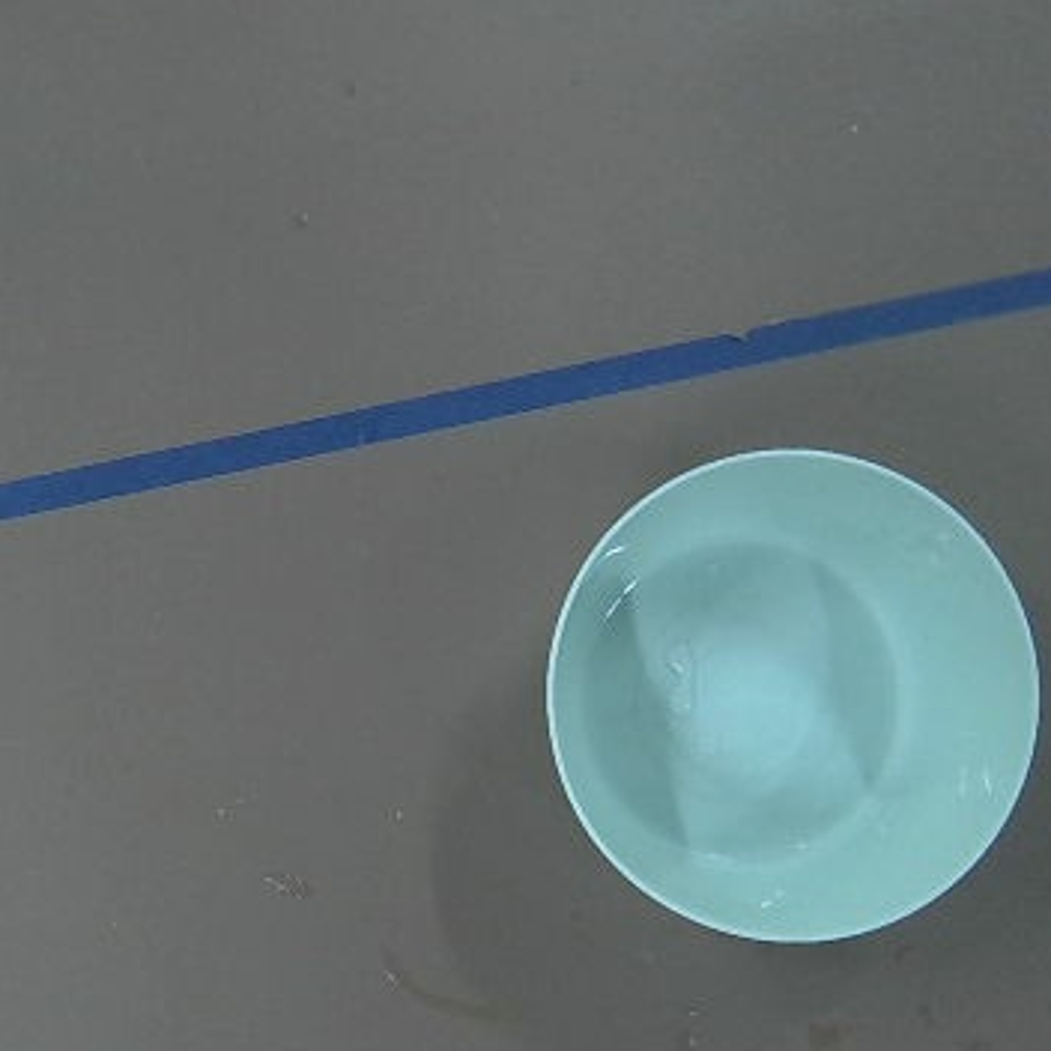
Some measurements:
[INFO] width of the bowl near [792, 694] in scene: 12.0 cm
